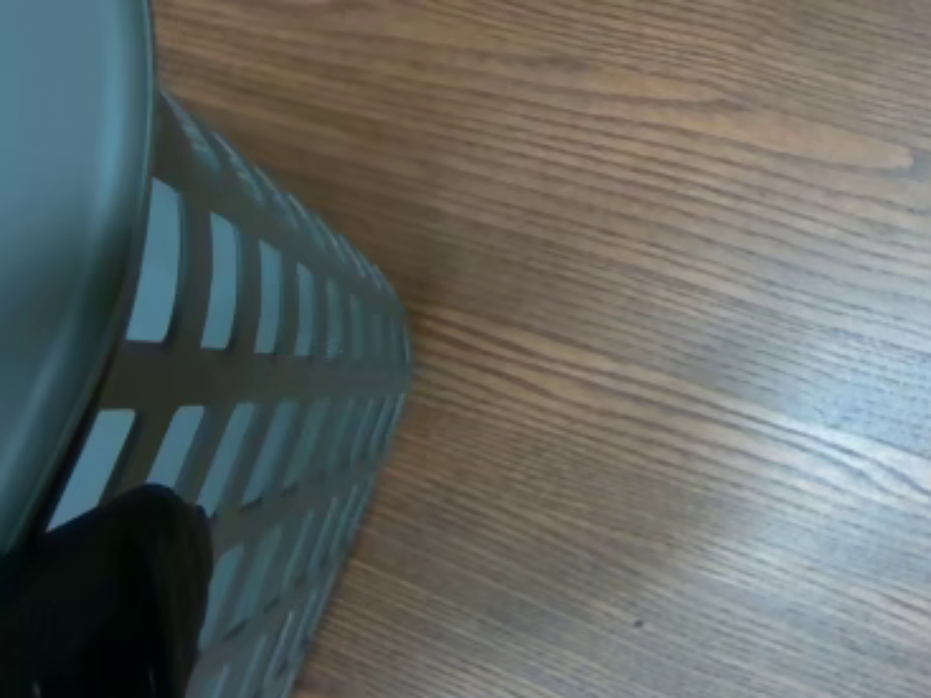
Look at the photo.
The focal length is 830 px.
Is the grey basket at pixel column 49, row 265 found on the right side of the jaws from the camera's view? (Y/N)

N.

